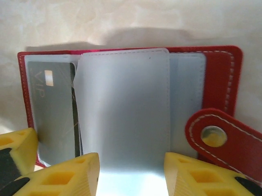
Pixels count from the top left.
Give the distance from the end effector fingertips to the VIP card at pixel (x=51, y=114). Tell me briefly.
72mm.
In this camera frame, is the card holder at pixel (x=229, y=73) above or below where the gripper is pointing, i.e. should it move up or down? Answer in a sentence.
Go up.
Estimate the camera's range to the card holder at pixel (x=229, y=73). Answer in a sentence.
The card holder at pixel (x=229, y=73) sits about 75mm away.
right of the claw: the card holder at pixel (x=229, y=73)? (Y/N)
Y.
